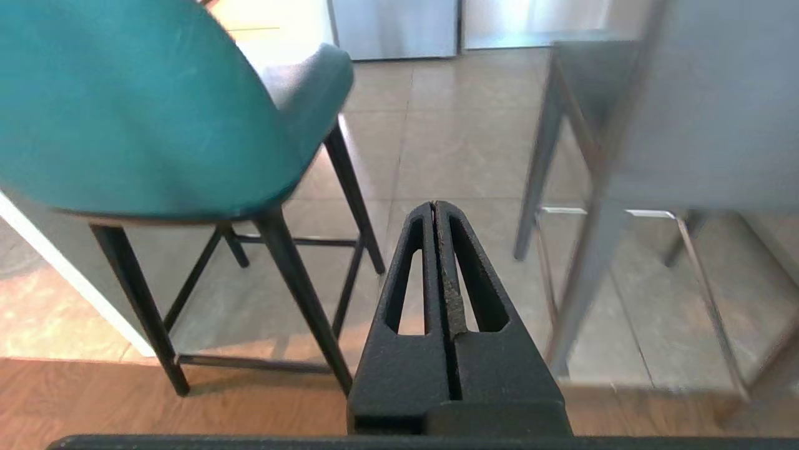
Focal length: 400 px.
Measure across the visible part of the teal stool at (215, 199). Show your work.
Actual size: about 52.8 cm
Opposite edges: (34, 199), (361, 199)
Apparent size = 361 - 34 = 327 px
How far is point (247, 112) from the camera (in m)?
0.39
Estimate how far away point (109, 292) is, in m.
0.80
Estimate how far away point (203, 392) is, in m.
0.88
